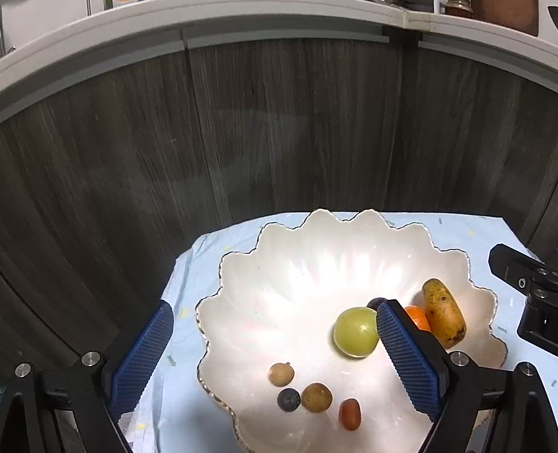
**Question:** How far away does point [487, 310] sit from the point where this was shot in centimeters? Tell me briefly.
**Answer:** Close to 20.6 centimeters.

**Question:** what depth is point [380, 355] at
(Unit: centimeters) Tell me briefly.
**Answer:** Approximately 24.0 centimeters.

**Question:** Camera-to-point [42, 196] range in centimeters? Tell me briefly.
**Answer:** 26.7 centimeters or so.

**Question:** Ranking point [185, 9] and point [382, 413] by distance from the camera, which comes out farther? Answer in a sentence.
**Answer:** I'd go with point [185, 9].

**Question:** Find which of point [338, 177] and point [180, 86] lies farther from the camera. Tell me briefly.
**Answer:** Point [338, 177], I'd say.

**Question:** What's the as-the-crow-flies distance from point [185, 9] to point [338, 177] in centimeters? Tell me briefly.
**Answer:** Looks like 42.5 centimeters.

